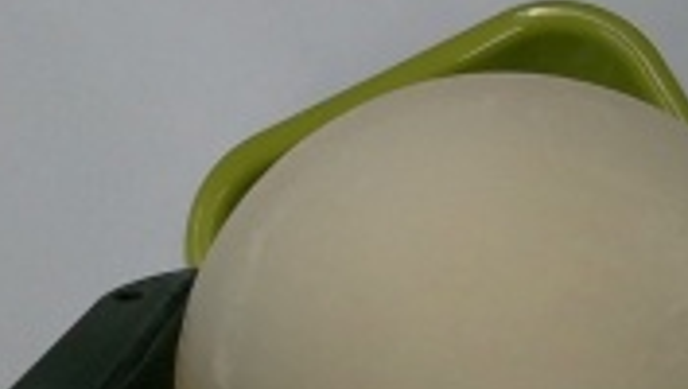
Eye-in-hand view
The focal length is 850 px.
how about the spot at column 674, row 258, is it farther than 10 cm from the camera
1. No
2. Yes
1
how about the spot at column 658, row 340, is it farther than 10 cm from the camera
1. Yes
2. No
2
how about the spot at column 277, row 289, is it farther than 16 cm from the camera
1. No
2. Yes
1
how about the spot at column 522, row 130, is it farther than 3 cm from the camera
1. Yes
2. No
1
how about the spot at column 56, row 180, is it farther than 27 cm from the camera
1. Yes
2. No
2
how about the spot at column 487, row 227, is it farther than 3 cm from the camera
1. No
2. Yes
2
